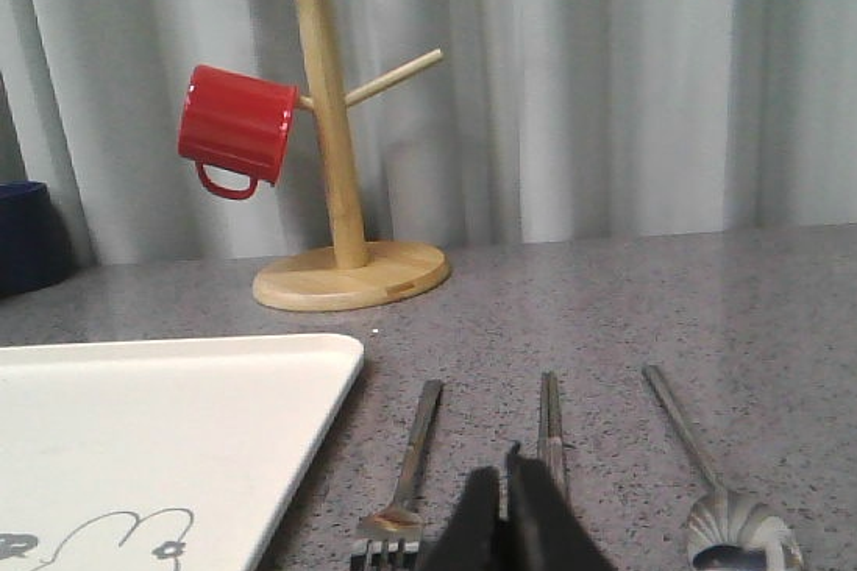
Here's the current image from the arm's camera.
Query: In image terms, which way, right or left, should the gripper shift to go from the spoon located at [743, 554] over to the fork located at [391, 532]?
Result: left
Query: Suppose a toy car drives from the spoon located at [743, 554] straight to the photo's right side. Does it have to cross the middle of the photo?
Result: no
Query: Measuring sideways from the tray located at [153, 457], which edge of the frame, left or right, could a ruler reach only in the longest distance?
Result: right
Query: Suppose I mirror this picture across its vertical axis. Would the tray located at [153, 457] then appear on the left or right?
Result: right
